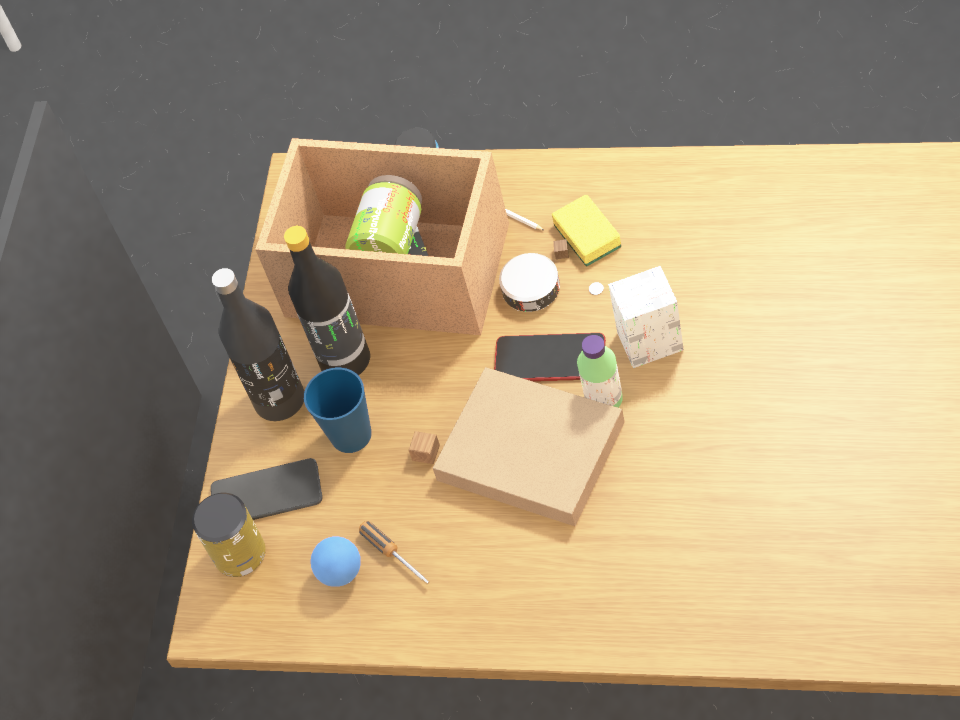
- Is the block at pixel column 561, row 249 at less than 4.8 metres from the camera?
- yes
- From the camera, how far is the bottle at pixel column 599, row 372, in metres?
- approx. 2.63 metres
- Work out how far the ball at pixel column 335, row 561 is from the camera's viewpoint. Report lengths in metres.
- approx. 2.59 metres
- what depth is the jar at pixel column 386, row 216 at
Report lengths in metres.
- approx. 2.76 metres
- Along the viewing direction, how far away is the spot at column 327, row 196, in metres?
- approx. 2.94 metres
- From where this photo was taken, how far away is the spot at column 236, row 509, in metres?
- approx. 2.60 metres
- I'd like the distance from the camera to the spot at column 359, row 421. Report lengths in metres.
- approx. 2.69 metres
